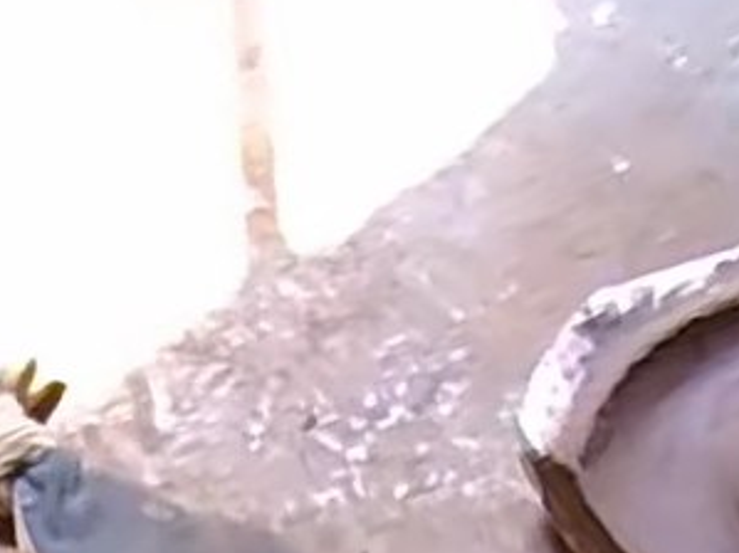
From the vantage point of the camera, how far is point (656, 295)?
0.769 meters

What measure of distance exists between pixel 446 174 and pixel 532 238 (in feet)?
0.199

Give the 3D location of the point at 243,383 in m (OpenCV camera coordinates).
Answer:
(-0.063, 0.054, 0.814)

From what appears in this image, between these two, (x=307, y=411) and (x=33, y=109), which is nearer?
(x=307, y=411)

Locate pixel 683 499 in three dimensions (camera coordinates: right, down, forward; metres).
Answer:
(0.142, 0.101, 0.726)

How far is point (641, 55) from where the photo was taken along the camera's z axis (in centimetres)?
89.9

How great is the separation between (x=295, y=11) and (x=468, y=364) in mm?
238

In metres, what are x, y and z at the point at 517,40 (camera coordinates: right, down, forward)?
(0.082, -0.130, 0.900)

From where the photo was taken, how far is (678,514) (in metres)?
0.723

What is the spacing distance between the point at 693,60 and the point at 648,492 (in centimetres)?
27.9

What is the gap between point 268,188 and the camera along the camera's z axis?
868 millimetres

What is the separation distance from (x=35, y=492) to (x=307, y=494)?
0.129 metres

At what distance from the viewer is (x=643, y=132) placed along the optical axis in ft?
2.861

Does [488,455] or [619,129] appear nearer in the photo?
[488,455]

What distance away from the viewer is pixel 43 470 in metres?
0.759

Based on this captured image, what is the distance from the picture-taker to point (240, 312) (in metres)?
0.833

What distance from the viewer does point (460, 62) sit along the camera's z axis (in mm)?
898

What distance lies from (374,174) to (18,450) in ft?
0.786

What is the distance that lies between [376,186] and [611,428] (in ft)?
0.678

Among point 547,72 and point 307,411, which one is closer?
point 307,411

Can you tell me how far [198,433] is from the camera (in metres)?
0.804
